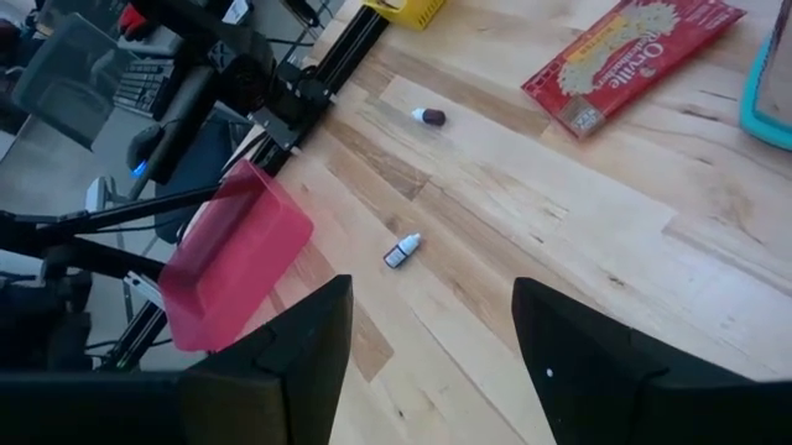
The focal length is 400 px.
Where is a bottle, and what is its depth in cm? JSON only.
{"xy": [408, 245], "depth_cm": 44.7}
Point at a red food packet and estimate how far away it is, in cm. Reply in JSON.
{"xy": [650, 32], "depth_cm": 37.4}
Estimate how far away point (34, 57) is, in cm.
152.0
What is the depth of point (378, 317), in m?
0.453
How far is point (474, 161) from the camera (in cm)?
45.7
